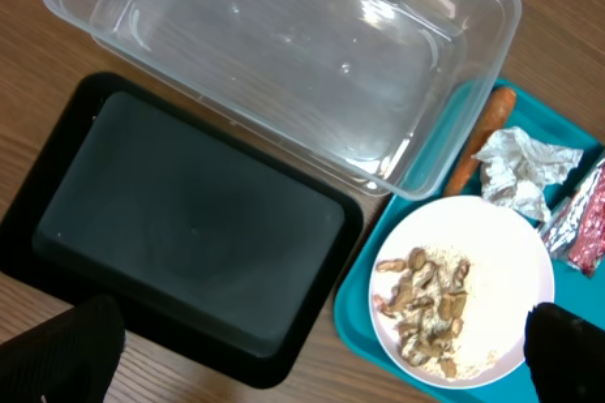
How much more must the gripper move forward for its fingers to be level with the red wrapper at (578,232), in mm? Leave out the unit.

267

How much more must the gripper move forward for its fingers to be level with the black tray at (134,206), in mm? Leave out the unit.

259

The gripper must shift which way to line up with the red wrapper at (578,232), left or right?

right

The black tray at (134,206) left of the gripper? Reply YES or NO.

YES

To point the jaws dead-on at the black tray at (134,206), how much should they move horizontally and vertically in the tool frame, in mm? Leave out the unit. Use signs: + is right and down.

-174, 128

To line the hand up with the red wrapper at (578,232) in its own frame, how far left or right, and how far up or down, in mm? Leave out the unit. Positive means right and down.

244, 162

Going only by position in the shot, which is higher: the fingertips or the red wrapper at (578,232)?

the red wrapper at (578,232)

